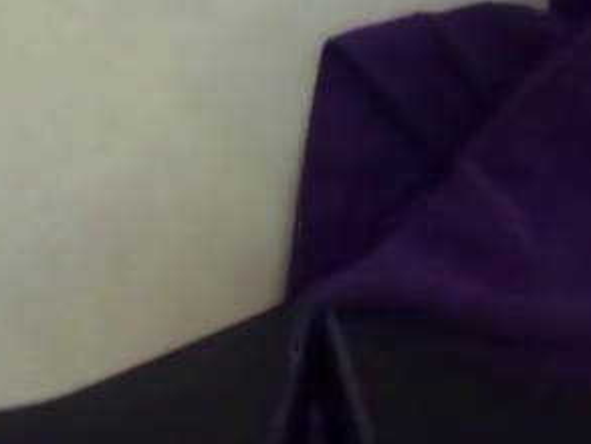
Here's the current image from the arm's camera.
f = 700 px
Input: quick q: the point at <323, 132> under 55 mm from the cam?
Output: no
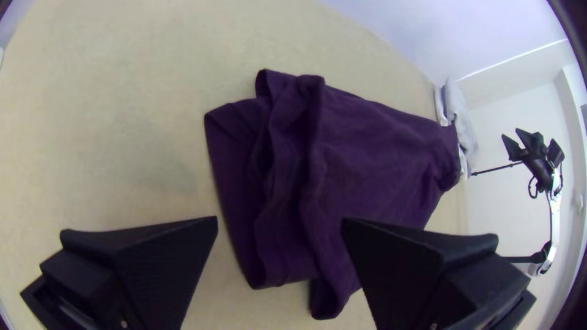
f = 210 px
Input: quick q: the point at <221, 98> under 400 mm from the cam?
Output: yes
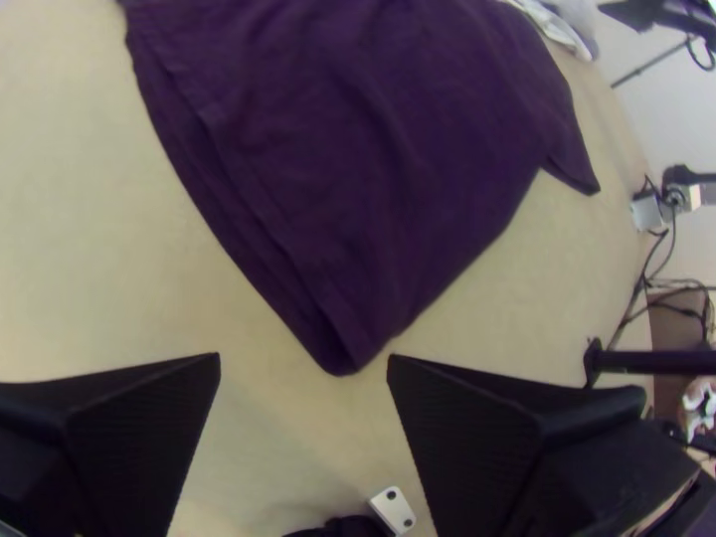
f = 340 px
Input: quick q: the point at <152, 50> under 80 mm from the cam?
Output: no
